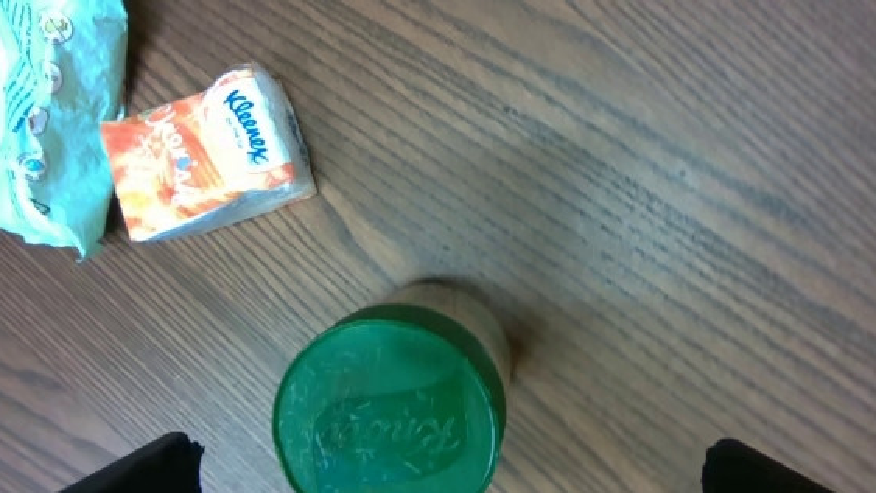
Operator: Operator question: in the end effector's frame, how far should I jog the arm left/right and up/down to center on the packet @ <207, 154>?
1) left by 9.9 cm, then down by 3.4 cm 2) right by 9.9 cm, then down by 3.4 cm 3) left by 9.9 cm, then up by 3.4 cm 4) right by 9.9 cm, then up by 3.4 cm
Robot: 3
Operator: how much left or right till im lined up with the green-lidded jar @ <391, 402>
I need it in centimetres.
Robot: left by 1.9 cm
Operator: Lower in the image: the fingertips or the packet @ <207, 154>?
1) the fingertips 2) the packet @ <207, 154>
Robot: 1
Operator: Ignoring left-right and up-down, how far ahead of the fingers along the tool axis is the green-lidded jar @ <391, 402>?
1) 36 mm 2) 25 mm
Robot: 1
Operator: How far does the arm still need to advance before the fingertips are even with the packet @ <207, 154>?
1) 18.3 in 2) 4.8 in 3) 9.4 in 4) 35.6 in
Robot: 2
